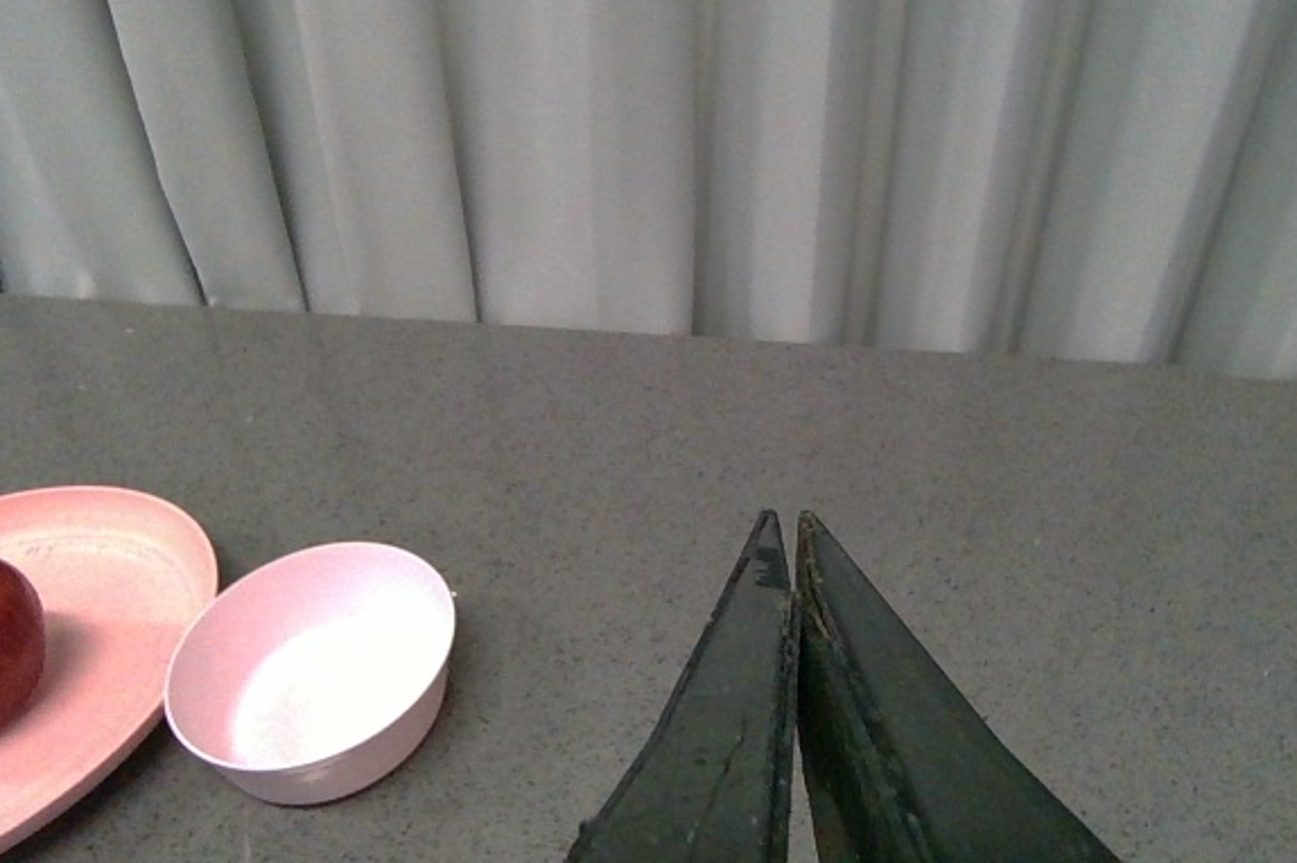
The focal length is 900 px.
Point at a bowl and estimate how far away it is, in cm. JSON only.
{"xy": [310, 667], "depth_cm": 42.2}
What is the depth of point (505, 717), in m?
0.41
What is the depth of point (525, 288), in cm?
71.0
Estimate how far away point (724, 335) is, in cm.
73.0
